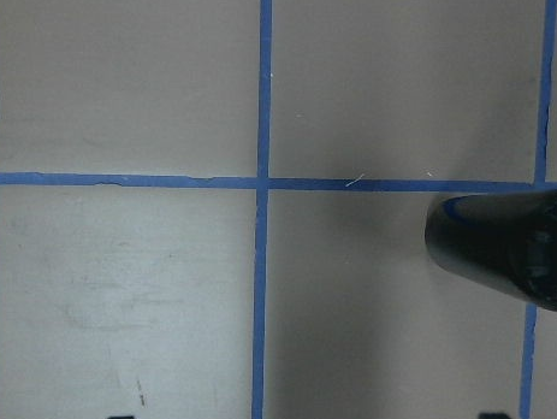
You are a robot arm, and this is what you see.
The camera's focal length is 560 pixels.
1. What's the depth of the spot at pixel 156,297 in this frame? Answer in a sentence.
The spot at pixel 156,297 sits about 484 mm away.
2. is the camera less than 700 mm away from the spot at pixel 231,322
yes
3. I'd like the distance from the camera to the spot at pixel 104,110. Tell me briefly.
473 mm, roughly.
4. Along the viewing direction, how far away is the spot at pixel 247,52? Tell me briefly.
About 475 mm from the camera.
5. How far into the scene is the spot at pixel 386,318, counting from the camera? Tell me briefly.
Close to 494 mm.
6. Range to the spot at pixel 250,181? Tell me briefly.
482 mm or so.
7. What is the depth value of the spot at pixel 407,98? Answer in a sentence.
The camera is 483 mm from the spot at pixel 407,98.
